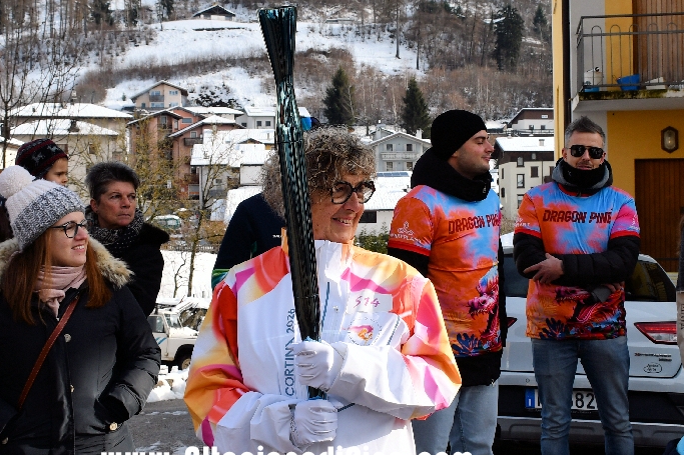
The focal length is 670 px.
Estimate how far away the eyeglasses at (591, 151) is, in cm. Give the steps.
Edge pixels: (569, 150), (604, 153)
Physical span ~ 14.9 cm
Apparent span = sqrt((604 - 569)**2 + (153 - 150)**2) = 35 px
Depth = focal length * physical span / apparent span = 670 * 14.9 / 35 = 285.2 cm
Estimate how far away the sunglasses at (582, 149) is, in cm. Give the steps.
Edge pixels: (569, 150), (604, 152)
Physical span ~ 14.9 cm
Apparent span = sqrt((604 - 569)**2 + (152 - 150)**2) = 35 px
Depth = focal length * physical span / apparent span = 670 * 14.9 / 35 = 285.2 cm
